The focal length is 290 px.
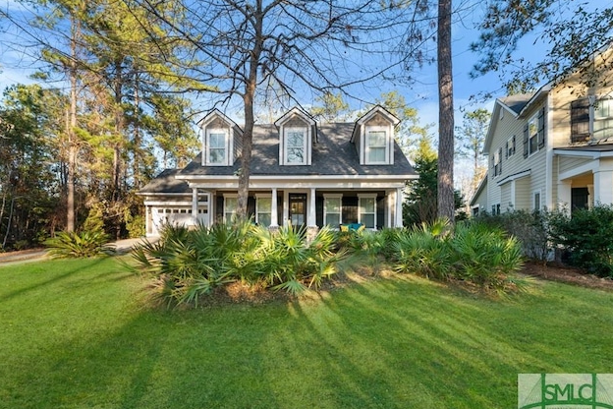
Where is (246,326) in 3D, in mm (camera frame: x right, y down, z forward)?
(-880, 1781, 4199)

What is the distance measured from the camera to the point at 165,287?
509cm

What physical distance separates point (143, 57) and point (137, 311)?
18.3 ft

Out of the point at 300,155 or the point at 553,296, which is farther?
the point at 300,155

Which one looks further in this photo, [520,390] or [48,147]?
[48,147]

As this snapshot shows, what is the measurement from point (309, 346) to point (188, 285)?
2.57m

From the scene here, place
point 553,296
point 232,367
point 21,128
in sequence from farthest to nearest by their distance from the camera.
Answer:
1. point 21,128
2. point 553,296
3. point 232,367

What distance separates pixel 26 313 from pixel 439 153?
31.6 feet

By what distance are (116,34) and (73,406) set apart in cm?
994

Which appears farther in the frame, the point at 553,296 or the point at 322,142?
the point at 322,142

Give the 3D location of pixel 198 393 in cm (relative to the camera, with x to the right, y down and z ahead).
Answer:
(-100, 175, 267)

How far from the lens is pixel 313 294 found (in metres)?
5.52

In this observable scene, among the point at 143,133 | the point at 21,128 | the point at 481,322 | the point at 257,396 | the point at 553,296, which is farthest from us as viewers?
the point at 143,133

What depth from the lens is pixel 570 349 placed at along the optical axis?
11.6 feet

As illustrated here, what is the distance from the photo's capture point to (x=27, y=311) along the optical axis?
4759 mm

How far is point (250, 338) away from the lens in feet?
12.6

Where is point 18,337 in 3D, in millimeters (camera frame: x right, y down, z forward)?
(-3818, 1763, 3798)

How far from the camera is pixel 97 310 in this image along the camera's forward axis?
4.84 meters

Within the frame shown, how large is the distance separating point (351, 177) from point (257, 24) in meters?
7.24

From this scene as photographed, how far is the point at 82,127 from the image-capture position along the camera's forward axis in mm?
14863

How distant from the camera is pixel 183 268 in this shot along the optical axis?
5201mm

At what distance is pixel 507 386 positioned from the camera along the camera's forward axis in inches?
109

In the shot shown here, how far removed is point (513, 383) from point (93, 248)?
1162 centimetres
